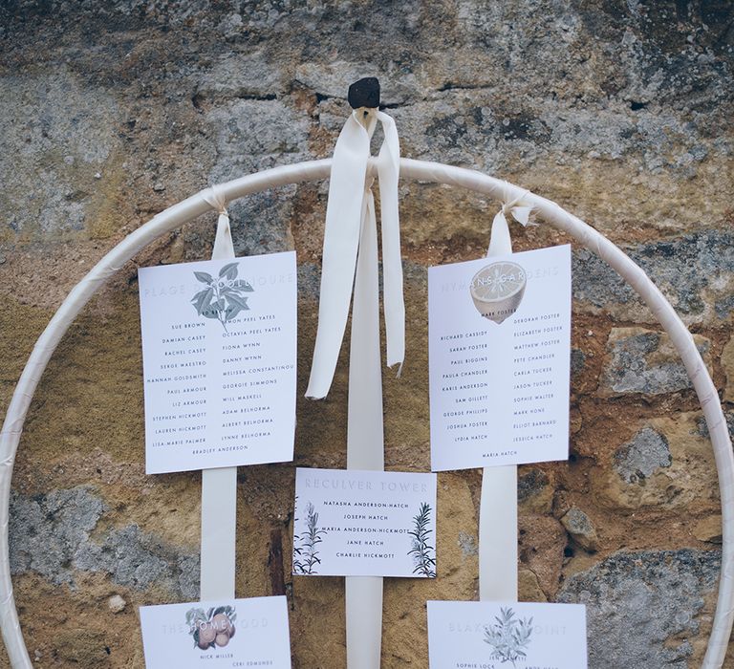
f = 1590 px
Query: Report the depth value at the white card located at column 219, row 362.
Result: 1.55m
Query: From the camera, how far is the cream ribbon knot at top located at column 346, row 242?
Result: 1.54m
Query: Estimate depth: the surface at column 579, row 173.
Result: 1.62m
